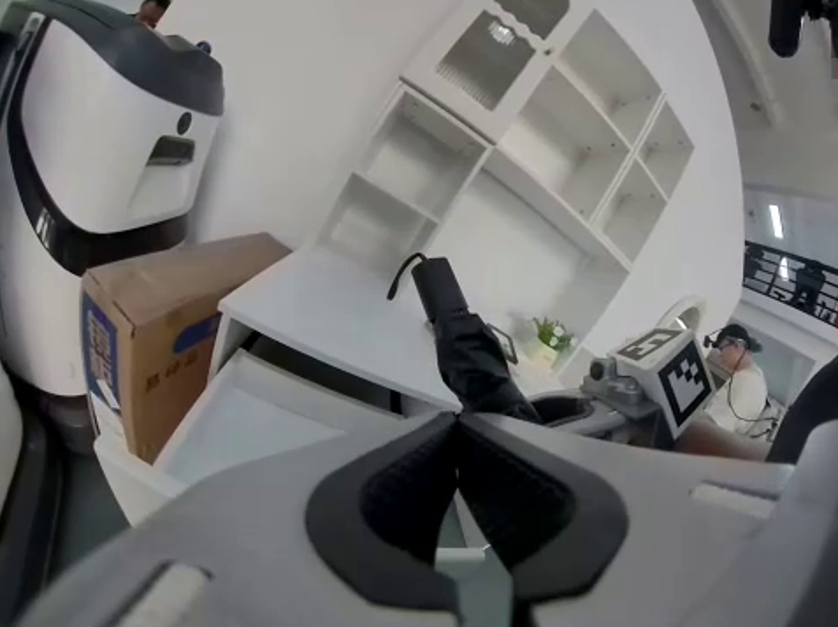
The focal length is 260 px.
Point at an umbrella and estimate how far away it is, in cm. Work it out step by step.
Position in the image: (461, 334)
Edge pixels: (438, 360), (492, 331)
Size in the image = sqrt((492 - 438)^2 + (360 - 331)^2) = 61 px
Real size: about 4.6 cm
Distance = focal length * real size / size in the image = 260 * 4.6 / 61 = 19.6 cm
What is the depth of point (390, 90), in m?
0.576
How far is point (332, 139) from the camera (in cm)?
76.8
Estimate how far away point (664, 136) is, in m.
0.912
